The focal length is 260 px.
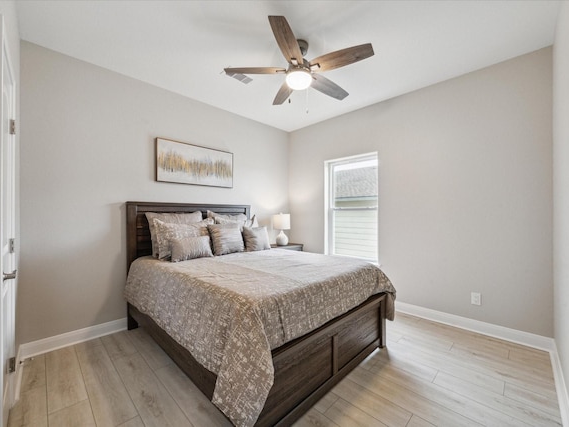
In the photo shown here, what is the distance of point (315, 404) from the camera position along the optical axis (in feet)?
5.41

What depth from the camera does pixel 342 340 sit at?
1.87 meters

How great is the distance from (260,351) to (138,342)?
1846 millimetres

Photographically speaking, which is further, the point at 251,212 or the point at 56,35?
the point at 251,212

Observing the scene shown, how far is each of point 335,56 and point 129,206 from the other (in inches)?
98.8

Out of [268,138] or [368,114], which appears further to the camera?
[268,138]

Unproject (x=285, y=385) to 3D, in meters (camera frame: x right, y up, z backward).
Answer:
(0.01, -0.99, -1.48)

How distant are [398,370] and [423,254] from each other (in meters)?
1.47

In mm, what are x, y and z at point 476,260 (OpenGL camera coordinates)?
(2019, -490, -2603)

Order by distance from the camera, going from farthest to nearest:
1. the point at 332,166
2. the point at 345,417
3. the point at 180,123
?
the point at 332,166 → the point at 180,123 → the point at 345,417

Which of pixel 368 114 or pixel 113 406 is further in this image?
pixel 368 114

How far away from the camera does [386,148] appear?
332 centimetres

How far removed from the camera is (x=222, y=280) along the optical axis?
182cm

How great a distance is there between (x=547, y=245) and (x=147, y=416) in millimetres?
3409

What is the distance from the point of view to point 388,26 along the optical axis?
2030 millimetres

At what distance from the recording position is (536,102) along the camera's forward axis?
2260mm

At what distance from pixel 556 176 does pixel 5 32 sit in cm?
388

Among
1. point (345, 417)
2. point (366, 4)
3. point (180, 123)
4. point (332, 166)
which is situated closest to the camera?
point (345, 417)

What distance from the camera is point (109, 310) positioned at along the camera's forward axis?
2.74 metres

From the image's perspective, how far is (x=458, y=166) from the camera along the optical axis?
272cm

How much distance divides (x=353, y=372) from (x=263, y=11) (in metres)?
2.85

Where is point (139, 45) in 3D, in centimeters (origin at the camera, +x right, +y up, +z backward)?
(-130, 152, -235)

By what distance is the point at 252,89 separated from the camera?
3.08m
